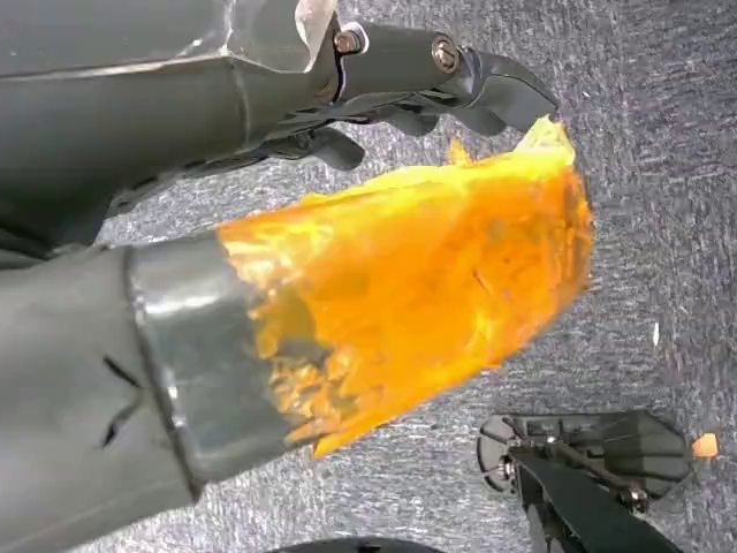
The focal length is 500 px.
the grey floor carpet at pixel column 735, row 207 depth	46.7 centimetres
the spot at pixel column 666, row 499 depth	48.8 centimetres
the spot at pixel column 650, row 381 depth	50.3 centimetres
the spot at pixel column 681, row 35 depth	50.1 centimetres
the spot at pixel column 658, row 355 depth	50.0 centimetres
